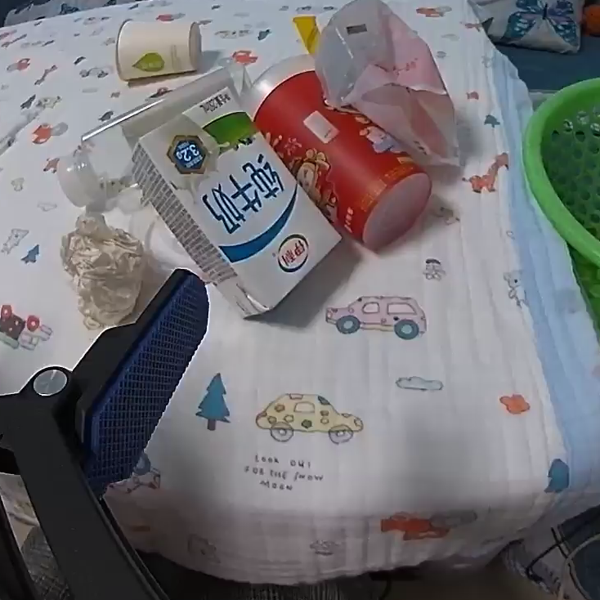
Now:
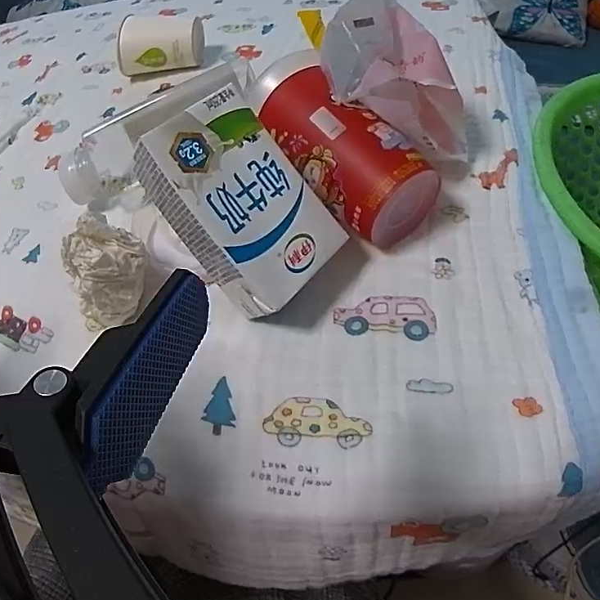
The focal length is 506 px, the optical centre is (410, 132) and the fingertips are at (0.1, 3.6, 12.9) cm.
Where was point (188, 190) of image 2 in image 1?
[185, 191]
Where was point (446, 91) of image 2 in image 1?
[438, 97]
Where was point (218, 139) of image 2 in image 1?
[214, 141]
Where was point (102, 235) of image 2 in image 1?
[101, 234]
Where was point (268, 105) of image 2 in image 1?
[263, 108]
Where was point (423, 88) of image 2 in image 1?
[414, 94]
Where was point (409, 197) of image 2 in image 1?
[401, 199]
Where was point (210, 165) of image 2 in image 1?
[206, 167]
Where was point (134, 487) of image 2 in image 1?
[131, 483]
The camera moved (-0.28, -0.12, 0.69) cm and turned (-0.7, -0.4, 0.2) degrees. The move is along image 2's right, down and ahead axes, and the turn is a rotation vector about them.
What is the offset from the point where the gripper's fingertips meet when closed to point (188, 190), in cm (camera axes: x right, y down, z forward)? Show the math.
Same point in image 1: (185, 191)
Lens distortion: too large to triangulate
Depth by eye ≈ 22.0 cm
Right of the camera ≈ -10.4 cm
Down from the camera ≈ 2.7 cm
From the fingertips = (right, down, depth) - fingertips = (-10.4, 2.7, 22.0) - (0.1, 3.6, 12.9) = (-10.5, -0.9, 9.1) cm
Between the fingers? no
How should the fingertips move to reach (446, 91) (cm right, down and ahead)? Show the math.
Same point in image 1: (438, 97)
Lens distortion: small
Corrected for the turn = (438, 97) rotated by (0.7, 0.4, -0.2) degrees = (441, 91)
Disparity in x = 441 - 446 = -5 px, too small to triangulate
Depth by eye ≈ 31.0 cm
Right of the camera = (x - centre x) * depth / focal length = (446 - 410) * 31.0 / 506 = 2.2 cm
Down from the camera = (y - centre y) * depth / focal length = (91 - 132) * 31.0 / 506 = -2.5 cm
From the fingertips = (right, down, depth) - fingertips = (2.2, -2.5, 31.0) - (0.1, 3.6, 12.9) = (2.1, -6.1, 18.1) cm
Between the fingers? no
